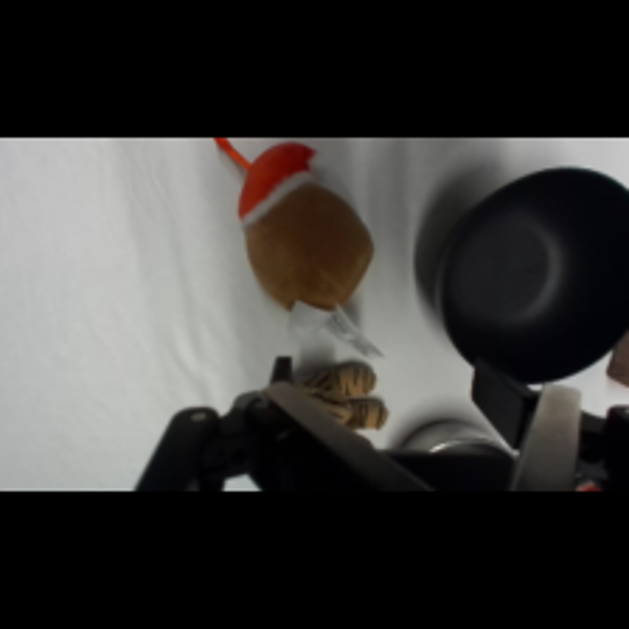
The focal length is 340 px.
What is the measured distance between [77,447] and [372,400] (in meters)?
0.318

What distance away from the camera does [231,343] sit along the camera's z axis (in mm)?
339

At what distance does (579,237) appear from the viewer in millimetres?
307

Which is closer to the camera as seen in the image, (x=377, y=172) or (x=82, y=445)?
(x=377, y=172)

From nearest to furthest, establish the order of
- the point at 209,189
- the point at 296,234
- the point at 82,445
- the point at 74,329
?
1. the point at 296,234
2. the point at 209,189
3. the point at 74,329
4. the point at 82,445

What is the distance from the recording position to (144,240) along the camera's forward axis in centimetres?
31.0

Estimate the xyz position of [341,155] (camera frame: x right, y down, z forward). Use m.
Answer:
(0.022, -0.144, 0.299)

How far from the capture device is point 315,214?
0.240 m

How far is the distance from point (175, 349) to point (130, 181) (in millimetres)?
159

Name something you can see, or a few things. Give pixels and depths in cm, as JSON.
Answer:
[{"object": "black bowl", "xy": [543, 273], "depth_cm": 32.9}, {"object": "potato", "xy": [310, 248], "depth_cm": 24.0}]

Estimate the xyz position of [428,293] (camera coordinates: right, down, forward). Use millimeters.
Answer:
(111, -25, 335)

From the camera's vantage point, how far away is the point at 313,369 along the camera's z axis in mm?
351

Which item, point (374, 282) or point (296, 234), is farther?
point (374, 282)

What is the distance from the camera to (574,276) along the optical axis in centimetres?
32.1

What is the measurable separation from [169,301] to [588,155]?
41.0 centimetres

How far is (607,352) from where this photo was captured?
0.293 metres

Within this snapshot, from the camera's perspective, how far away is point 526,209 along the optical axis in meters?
0.309

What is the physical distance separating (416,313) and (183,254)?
0.231 metres
